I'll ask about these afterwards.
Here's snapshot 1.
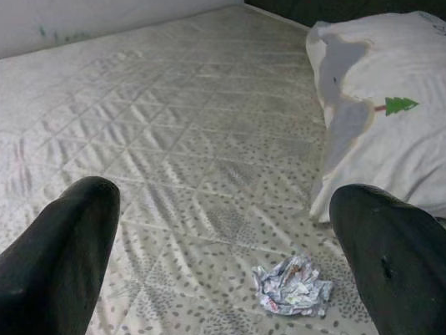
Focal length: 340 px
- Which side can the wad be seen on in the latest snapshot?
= right
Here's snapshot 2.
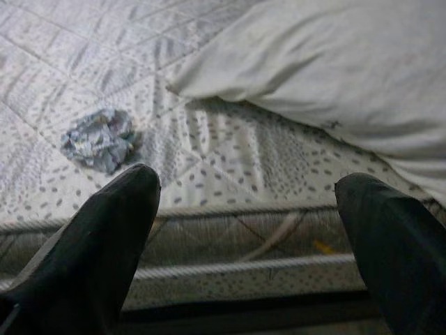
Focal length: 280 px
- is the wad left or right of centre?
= left
